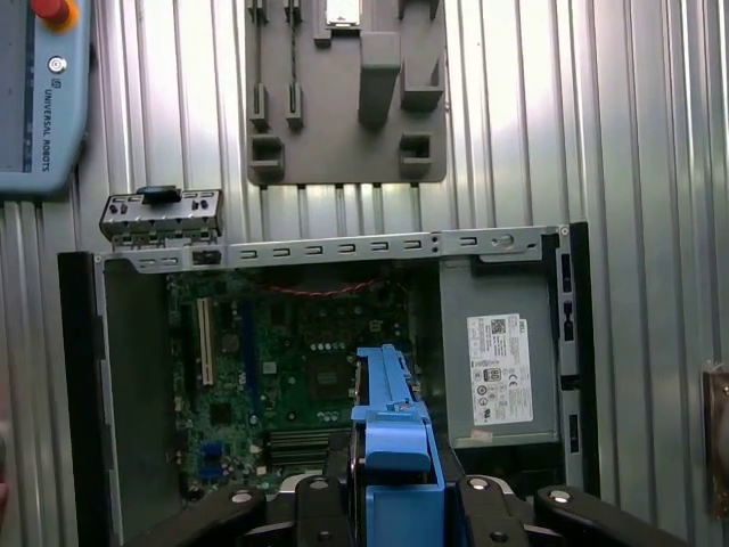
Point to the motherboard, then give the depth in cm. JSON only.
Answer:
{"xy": [296, 353], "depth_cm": 45.7}

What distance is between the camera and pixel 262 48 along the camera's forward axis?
0.46m

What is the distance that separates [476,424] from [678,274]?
327mm

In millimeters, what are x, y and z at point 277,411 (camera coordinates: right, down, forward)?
(-89, 135, 457)

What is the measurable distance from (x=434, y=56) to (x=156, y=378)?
42.5cm

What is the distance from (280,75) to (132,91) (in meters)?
0.16

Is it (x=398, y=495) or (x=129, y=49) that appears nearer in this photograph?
(x=398, y=495)

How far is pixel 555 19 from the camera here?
0.48m

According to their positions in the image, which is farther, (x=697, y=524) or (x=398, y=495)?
(x=697, y=524)

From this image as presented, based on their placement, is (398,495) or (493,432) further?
(493,432)

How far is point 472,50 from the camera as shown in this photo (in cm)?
47.8

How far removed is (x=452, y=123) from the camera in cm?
47.8

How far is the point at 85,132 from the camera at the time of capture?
1.541 feet

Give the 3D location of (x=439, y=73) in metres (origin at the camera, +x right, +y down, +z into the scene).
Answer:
(0.072, -0.200, 0.436)

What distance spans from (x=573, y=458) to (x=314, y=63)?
42.9 cm

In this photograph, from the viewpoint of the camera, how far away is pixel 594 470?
0.31m

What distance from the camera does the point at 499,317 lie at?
0.32m

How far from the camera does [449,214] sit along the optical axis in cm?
47.9
